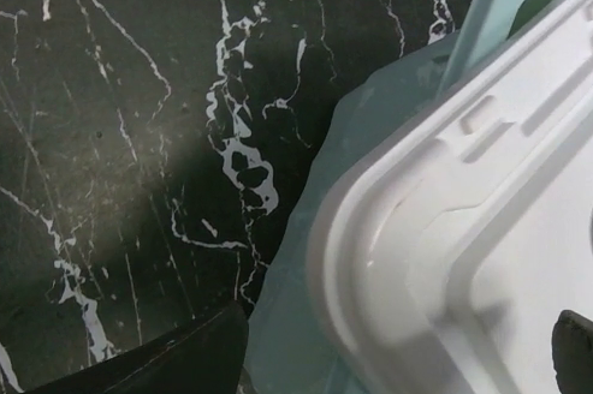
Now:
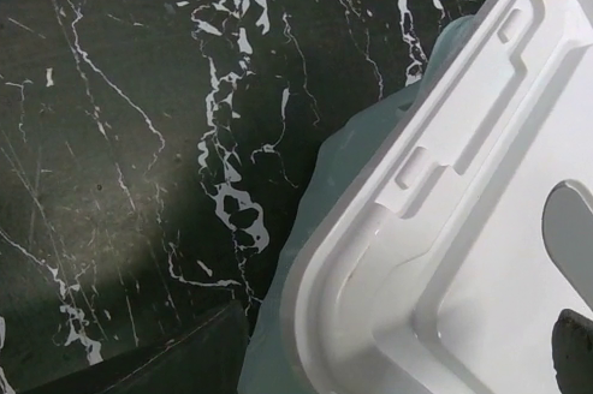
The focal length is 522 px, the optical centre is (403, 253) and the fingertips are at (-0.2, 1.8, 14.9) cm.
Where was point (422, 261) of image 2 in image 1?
[471, 215]
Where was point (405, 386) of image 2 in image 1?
[436, 361]
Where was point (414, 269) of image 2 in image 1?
[461, 222]
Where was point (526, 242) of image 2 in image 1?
[573, 231]
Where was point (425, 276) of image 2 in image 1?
[469, 236]
